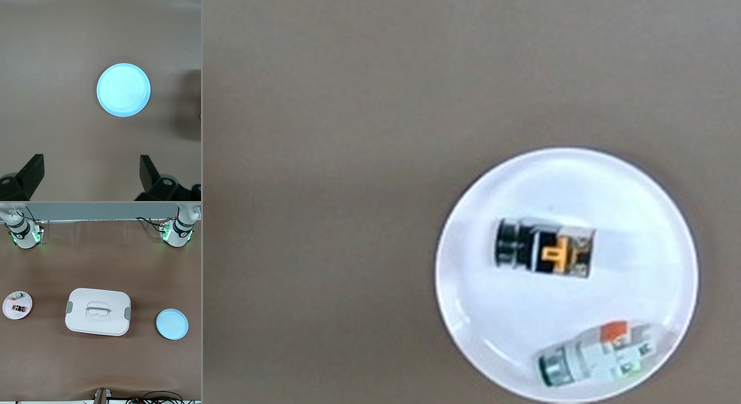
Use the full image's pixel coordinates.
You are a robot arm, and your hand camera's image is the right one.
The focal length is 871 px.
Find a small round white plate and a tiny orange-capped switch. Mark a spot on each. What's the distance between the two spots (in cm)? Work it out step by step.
Small round white plate: pixel (647, 225), depth ≈ 61.2 cm
Tiny orange-capped switch: pixel (549, 247), depth ≈ 58.9 cm
Gap in the image plane ≈ 7.0 cm
Depth gap = 61.2 - 58.9 = 2.3 cm
Straight-line distance = √(gap in the image plane² + depth gap²) = √(7.0² + 2.3²) = 7.4 cm
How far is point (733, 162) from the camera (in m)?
0.607
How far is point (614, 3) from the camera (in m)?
0.590
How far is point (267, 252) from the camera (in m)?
0.634
